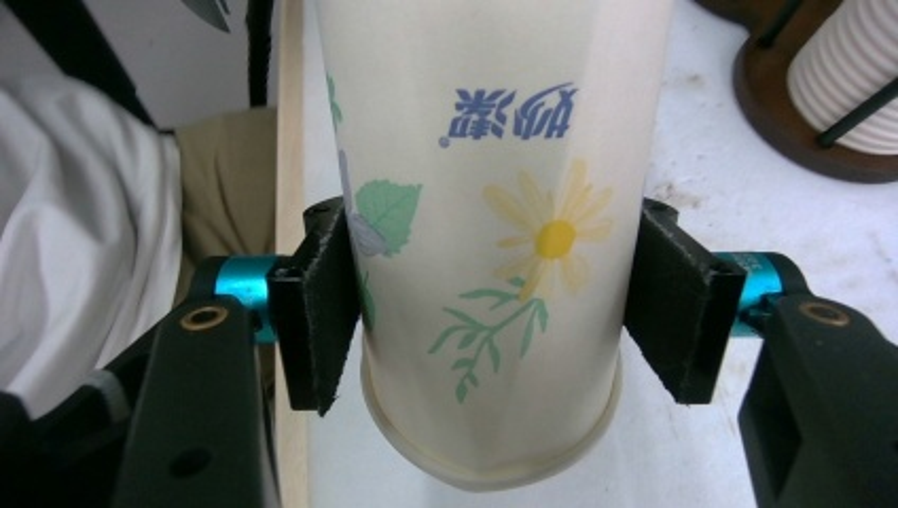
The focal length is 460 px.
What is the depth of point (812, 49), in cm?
22.0
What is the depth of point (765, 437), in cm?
6.9
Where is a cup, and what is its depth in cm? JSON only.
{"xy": [492, 212], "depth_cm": 7.2}
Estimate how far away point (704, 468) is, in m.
0.173
